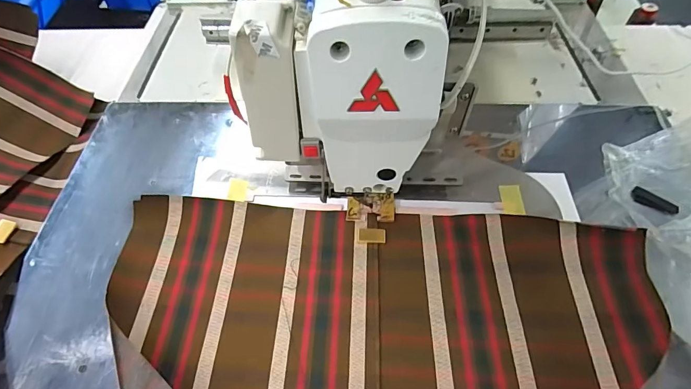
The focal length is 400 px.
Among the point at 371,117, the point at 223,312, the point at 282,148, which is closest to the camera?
the point at 371,117

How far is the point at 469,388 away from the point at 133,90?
651 mm

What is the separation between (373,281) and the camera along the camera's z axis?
42.9 cm

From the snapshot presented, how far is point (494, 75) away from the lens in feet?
2.15

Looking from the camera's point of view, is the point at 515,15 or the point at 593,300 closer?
the point at 593,300

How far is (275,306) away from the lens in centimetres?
41.0

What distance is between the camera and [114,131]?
0.57 m

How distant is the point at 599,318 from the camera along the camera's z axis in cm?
40.7

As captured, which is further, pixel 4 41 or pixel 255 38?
pixel 4 41

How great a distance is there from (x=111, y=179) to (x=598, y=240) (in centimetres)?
58.1

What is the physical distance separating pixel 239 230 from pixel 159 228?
0.306ft

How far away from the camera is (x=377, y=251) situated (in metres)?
0.45

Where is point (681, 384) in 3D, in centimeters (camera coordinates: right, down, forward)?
(29.8, 17.1, 37.6)

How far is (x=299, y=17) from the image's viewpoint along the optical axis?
284mm

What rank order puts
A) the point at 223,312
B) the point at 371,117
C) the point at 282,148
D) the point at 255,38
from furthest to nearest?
the point at 223,312 → the point at 282,148 → the point at 371,117 → the point at 255,38

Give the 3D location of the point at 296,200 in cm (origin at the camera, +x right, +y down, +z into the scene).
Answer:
(-6.2, 0.8, 49.3)

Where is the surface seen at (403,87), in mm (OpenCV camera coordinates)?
(40, -76, 296)

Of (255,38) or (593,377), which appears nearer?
(255,38)

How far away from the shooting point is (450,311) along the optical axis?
41.2 centimetres

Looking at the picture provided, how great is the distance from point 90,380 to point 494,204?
1.568 feet

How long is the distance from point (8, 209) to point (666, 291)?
0.79 metres

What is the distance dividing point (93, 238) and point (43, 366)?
151 mm

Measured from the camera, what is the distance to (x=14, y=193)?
48.3 centimetres
